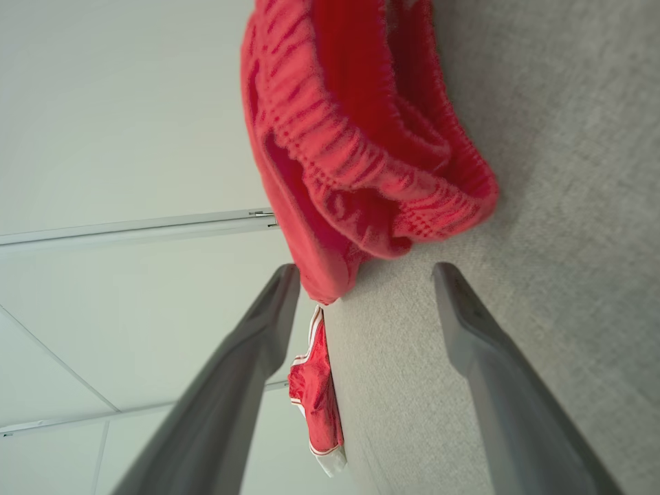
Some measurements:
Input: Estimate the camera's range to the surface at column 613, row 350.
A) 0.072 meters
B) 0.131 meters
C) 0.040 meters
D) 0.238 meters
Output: A)
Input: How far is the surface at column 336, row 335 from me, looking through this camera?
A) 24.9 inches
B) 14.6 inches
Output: B)
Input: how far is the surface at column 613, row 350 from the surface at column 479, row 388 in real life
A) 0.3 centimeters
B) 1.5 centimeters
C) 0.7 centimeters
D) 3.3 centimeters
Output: D)
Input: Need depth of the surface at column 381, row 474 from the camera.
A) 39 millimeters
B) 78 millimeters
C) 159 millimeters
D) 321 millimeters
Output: D)
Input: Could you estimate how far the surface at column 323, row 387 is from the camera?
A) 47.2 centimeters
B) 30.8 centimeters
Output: A)
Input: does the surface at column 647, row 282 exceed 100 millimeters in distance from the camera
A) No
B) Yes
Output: A)
